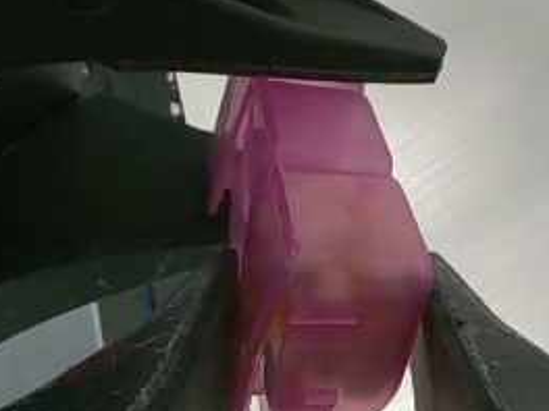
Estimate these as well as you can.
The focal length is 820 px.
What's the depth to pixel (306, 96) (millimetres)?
151 mm
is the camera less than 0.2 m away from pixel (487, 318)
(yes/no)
Yes
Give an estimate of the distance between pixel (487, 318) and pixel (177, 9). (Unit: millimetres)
71 mm
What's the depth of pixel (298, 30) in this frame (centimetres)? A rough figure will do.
15 cm
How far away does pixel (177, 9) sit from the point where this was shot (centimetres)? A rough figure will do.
13 cm
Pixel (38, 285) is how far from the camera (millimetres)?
161 mm
